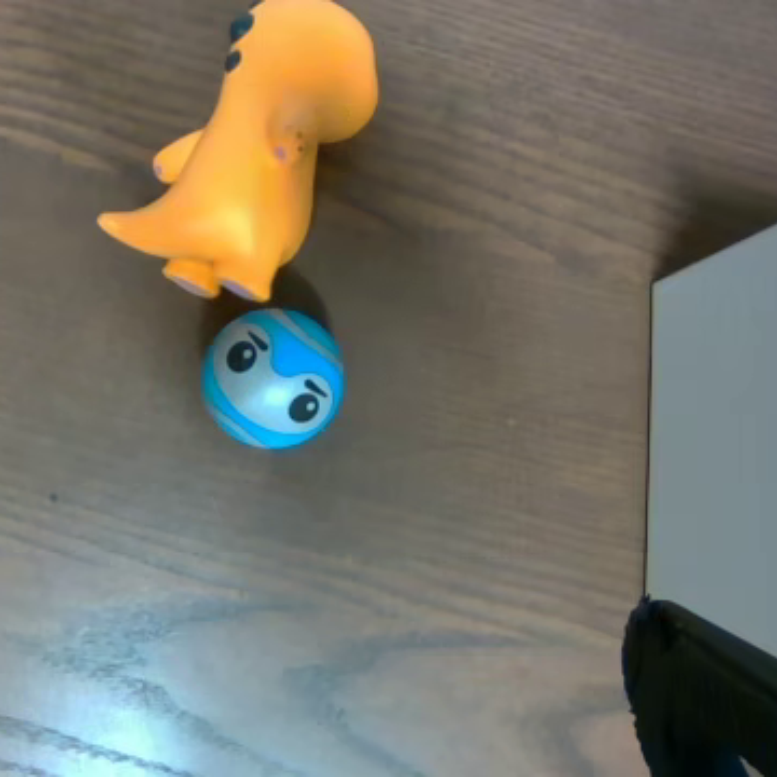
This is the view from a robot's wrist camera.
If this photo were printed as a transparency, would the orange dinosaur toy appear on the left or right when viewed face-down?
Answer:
right
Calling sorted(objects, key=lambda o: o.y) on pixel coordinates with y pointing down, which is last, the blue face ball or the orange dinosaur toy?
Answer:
the blue face ball
